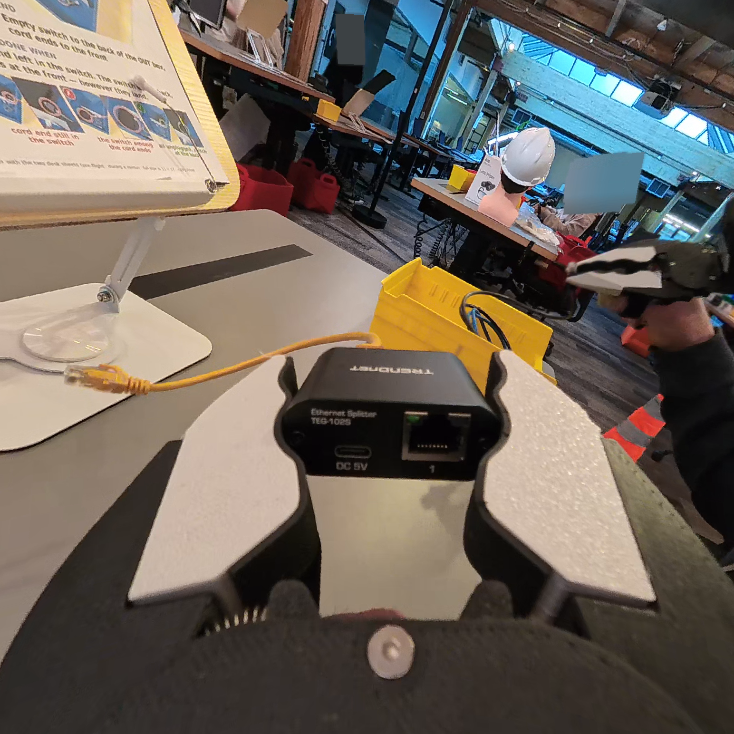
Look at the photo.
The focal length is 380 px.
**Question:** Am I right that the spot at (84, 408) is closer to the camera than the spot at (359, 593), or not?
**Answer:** Nope

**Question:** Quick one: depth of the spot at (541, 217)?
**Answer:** The picture puts the spot at (541, 217) at a depth of 240.5 cm.

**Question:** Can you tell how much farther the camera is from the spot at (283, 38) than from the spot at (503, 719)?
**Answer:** Measured from the camera, the spot at (283, 38) sits behind the spot at (503, 719) by 392.3 cm.

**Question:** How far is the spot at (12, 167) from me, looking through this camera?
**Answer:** The camera sees the spot at (12, 167) at a depth of 25.3 cm.

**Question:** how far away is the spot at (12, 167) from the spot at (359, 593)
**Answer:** The direct distance between the spot at (359, 593) and the spot at (12, 167) works out to 36.4 cm.

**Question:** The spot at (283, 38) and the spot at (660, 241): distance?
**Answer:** The 3D distance between the spot at (283, 38) and the spot at (660, 241) comes to 477.2 cm.

